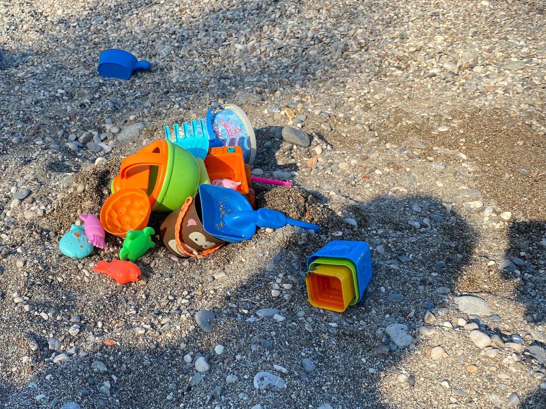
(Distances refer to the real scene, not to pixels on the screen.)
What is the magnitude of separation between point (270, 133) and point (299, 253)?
1.44 metres

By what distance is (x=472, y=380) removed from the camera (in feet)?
6.19

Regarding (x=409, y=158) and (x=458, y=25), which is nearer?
(x=409, y=158)

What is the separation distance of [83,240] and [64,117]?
1677 mm

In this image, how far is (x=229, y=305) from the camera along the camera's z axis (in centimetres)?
221

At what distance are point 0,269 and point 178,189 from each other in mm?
941

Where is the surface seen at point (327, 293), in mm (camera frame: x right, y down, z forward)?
(259, 419, 2289)

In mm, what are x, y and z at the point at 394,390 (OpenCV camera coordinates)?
(472, 724, 1889)

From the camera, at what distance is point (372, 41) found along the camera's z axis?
182 inches

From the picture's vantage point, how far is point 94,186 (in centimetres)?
271

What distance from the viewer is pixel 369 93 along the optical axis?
4.06 metres

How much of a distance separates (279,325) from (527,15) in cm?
418

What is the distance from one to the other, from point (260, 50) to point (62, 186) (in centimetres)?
247

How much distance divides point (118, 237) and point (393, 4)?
13.0 feet

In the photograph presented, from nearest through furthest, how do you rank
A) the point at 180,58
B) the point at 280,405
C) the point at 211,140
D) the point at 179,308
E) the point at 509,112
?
the point at 280,405
the point at 179,308
the point at 211,140
the point at 509,112
the point at 180,58

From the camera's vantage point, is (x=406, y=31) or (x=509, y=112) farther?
(x=406, y=31)

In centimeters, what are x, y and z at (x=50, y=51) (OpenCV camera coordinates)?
(-217, -150, 473)

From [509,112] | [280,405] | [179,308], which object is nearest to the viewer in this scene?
[280,405]

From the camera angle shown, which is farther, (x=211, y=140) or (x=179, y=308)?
(x=211, y=140)

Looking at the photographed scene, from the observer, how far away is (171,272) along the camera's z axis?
7.96ft

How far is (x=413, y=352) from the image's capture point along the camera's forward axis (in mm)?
2018

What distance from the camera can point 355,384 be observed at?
191cm

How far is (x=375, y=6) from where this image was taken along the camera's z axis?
16.5 feet
